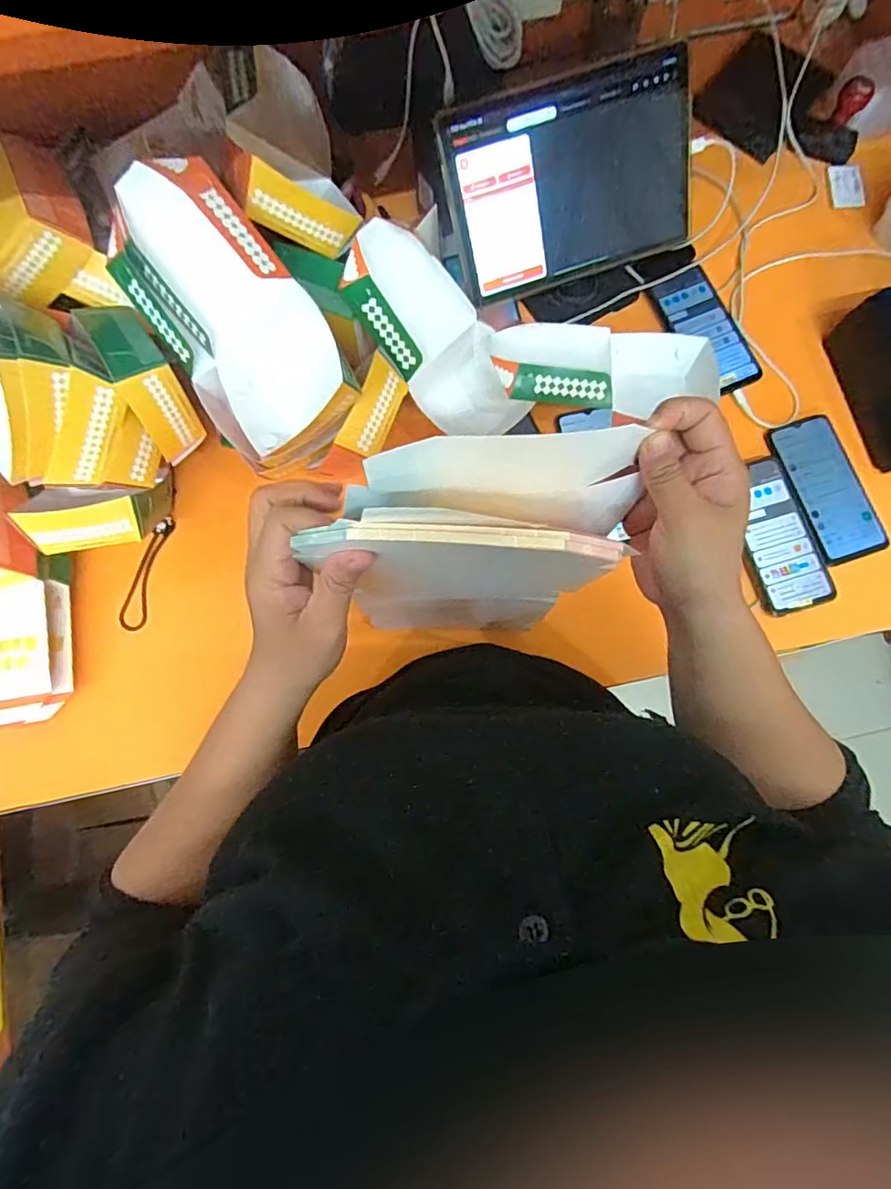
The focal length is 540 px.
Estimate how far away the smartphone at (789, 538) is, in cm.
59.1
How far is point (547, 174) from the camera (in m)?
0.55
